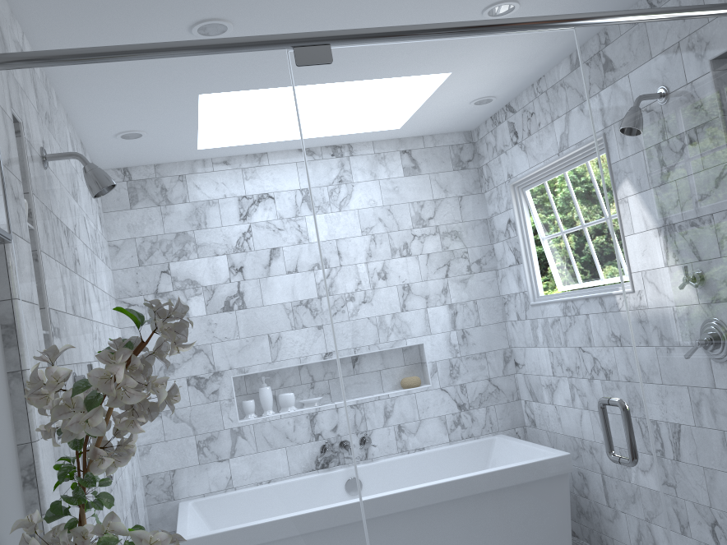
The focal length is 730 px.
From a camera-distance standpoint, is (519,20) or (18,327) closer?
(18,327)

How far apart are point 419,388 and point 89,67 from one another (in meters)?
3.82

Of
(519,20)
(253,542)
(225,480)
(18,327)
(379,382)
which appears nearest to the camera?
(18,327)

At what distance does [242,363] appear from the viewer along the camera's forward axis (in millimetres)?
6038

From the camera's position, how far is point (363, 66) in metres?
6.28

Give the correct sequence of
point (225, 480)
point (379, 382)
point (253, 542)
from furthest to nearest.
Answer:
point (379, 382) > point (225, 480) > point (253, 542)

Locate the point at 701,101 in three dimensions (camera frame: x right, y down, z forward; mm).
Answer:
(2607, -1321, 5670)

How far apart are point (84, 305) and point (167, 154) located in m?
2.01

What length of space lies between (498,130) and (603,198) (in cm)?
138

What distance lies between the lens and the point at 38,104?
18.9 ft

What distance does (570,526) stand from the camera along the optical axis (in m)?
4.79

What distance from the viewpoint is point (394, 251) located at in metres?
6.51

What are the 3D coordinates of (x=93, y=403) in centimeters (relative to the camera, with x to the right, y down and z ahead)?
(-47, 23, 127)

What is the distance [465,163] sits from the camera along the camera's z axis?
7.01 metres

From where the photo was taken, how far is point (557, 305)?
5.76 metres

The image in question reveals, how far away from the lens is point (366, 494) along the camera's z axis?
542 centimetres

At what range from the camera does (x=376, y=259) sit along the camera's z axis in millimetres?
6475

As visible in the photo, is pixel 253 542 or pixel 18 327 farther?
pixel 253 542

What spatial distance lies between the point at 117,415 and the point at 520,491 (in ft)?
13.0

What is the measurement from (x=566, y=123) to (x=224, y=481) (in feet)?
13.4

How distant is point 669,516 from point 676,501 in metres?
0.10

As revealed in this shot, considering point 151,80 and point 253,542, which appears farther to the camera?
point 151,80

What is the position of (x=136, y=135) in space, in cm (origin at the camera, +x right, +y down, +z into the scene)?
(-205, -124, 655)
